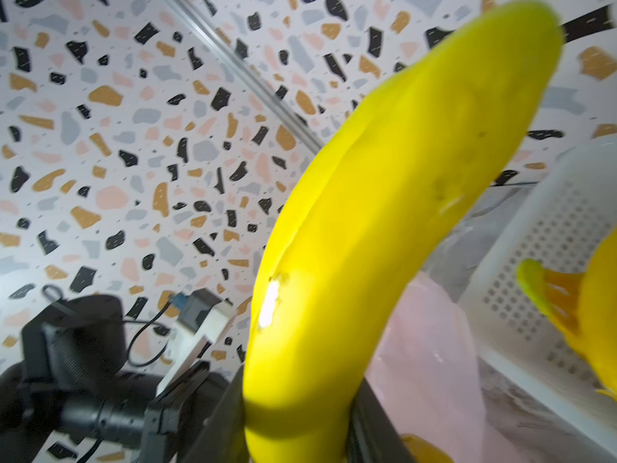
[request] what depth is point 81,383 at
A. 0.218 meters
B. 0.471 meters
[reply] A
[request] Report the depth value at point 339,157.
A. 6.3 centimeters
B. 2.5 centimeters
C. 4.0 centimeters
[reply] A
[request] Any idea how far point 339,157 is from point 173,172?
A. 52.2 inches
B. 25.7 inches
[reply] B
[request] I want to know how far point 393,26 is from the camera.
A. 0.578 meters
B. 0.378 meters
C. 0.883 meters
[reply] B
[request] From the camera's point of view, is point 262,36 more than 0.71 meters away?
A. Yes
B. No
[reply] B
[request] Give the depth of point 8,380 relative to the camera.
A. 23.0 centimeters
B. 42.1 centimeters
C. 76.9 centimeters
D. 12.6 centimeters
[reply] A
